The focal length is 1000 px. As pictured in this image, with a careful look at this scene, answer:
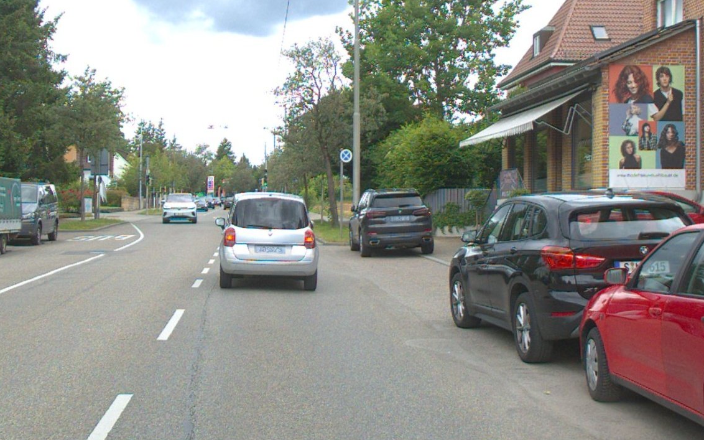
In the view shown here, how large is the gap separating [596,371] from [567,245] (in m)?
1.48

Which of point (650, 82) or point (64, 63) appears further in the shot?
point (64, 63)

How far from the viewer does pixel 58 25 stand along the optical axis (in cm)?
5593

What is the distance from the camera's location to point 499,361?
9.77 m

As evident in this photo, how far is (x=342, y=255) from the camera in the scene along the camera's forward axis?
2720cm

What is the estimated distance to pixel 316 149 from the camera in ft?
157

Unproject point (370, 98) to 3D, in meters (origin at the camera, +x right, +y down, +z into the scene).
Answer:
(0.88, -5.46, 47.37)

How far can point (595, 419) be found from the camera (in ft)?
24.0

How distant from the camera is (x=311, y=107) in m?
42.1

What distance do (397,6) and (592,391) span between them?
140ft

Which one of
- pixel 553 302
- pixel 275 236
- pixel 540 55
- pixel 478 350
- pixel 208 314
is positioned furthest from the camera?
pixel 540 55

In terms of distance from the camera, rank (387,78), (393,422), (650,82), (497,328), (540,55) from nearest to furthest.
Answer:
(393,422) → (497,328) → (650,82) → (387,78) → (540,55)

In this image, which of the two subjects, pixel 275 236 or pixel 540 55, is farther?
pixel 540 55

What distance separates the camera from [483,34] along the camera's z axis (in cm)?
4706

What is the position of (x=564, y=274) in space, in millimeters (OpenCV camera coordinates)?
(1961, 474, 9435)

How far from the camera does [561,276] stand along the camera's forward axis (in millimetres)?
9374

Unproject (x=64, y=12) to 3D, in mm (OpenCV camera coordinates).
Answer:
(-16276, -11198, 55940)

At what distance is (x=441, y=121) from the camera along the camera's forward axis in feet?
149

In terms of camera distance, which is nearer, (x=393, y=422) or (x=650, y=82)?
(x=393, y=422)

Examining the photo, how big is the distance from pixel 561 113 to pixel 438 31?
55.5ft

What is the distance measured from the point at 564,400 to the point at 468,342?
3087 mm

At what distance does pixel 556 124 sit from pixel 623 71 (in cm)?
443

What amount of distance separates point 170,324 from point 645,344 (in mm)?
6200
